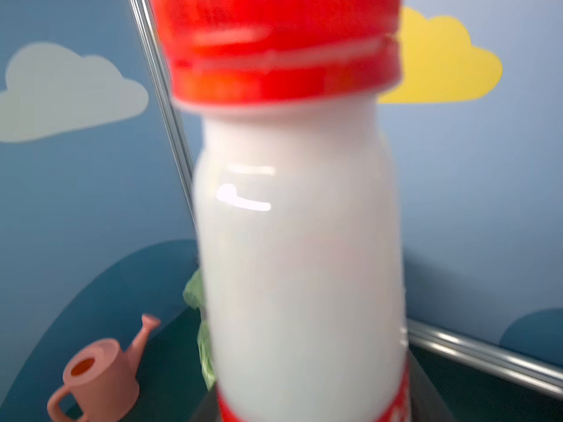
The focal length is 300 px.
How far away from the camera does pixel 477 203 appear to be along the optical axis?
17.54 inches

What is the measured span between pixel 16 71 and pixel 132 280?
1.529ft

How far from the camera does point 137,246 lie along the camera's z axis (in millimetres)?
792

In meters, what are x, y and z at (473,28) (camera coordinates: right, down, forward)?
(0.251, -0.223, 0.356)

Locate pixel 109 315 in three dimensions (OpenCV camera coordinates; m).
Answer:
(-0.399, 0.227, 0.761)

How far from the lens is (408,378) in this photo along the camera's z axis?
0.068 metres

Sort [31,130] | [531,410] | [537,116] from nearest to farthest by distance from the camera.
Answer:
1. [537,116]
2. [531,410]
3. [31,130]

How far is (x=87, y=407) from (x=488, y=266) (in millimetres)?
767

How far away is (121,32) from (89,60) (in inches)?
3.82

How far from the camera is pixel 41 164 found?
62.6 cm

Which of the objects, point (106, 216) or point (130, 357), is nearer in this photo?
point (130, 357)

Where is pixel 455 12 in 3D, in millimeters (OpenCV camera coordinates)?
(230, -245, 361)

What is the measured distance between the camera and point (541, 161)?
1.223 feet

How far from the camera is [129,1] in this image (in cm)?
69.5

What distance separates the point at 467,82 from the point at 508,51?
5.5 centimetres

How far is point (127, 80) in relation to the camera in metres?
0.720

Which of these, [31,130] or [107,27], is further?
[107,27]

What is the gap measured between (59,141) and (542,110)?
32.80 inches

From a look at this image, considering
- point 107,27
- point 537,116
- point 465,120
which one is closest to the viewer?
point 537,116

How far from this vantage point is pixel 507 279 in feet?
1.534

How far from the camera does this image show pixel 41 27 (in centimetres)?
59.1

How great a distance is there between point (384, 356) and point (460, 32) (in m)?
0.453

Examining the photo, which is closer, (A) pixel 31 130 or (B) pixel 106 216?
(A) pixel 31 130
